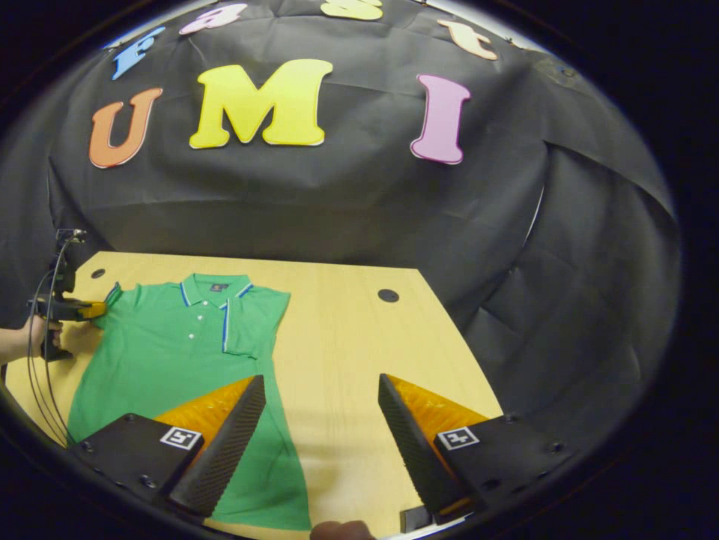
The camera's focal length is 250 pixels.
| Euclidean distance pixel (216, 278) to the button placket at (200, 318) | 6.2 inches |
| depth at pixel (481, 361) | 32.9 inches |
| the green polo shirt at (177, 353) / pixel (317, 436) distance | 11.2 inches |
